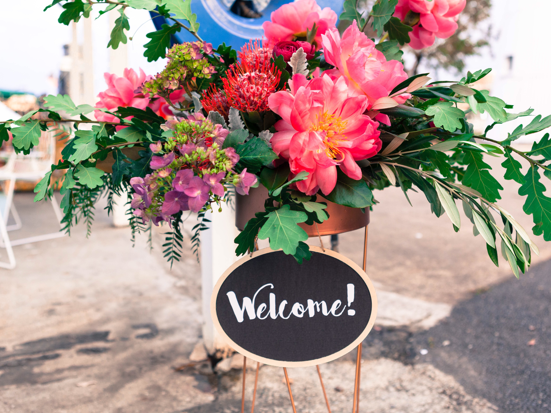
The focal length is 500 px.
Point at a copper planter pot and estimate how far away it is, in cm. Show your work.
Location: (324, 229)
Opposite edges: (235, 205), (367, 223)
Span in the image = √((367 - 235)² + (223 - 205)²) = 133 px
Physical span ≈ 20.9 cm
Distance = focal length × physical span / span in the image = 500 × 20.9 / 133 = 78.6 cm
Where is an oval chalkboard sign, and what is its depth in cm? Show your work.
Location: (293, 307)
Opposite edges: (210, 307), (375, 306)
Span in the image = √((375 - 210)² + (307 - 306)²) = 165 px
Physical span ≈ 27.1 cm
Distance = focal length × physical span / span in the image = 500 × 27.1 / 165 = 82.1 cm
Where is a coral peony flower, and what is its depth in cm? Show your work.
Location: (322, 130)
Opposite edges: (299, 74), (353, 178)
Span in the image = √((353 - 299)² + (178 - 74)²) = 117 px
Physical span ≈ 15.7 cm
Distance = focal length × physical span / span in the image = 500 × 15.7 / 117 = 67.1 cm
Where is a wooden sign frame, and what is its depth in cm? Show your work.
Location: (295, 363)
Opposite edges: (211, 314), (376, 309)
Span in the image = √((376 - 211)² + (314 - 309)²) = 165 px
Physical span ≈ 27.3 cm
Distance = focal length × physical span / span in the image = 500 × 27.3 / 165 = 82.7 cm
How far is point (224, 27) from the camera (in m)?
1.06
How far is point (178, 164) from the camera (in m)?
0.63
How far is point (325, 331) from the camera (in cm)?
81.7
